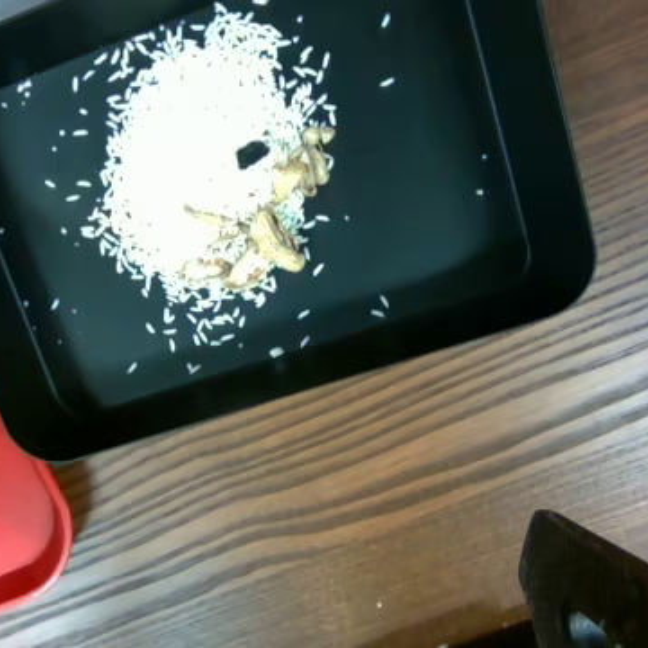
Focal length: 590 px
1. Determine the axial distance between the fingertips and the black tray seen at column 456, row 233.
Estimated 19.8 centimeters.
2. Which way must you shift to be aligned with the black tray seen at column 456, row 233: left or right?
Should be right.
